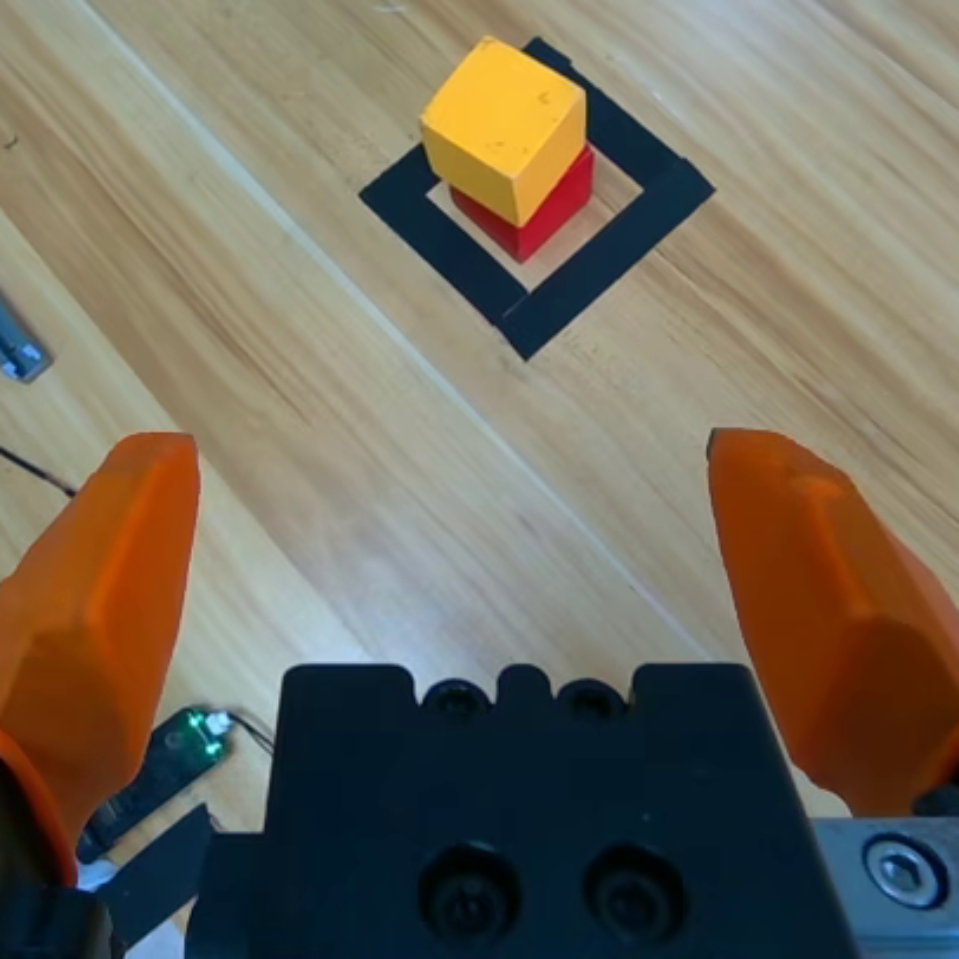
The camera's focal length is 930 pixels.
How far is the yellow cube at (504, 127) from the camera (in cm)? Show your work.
Physical size: about 5.2 cm
Endpoints: (458, 191), (548, 69)
Size in pixels = sqrt((548 - 458)^2 + (191 - 69)^2) = 152 px
Depth = focal length * physical size / size in pixels = 930 * 5.2 / 152 = 31.8 cm
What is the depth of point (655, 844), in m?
0.070
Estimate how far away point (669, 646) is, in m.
0.329
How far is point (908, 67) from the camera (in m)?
0.365
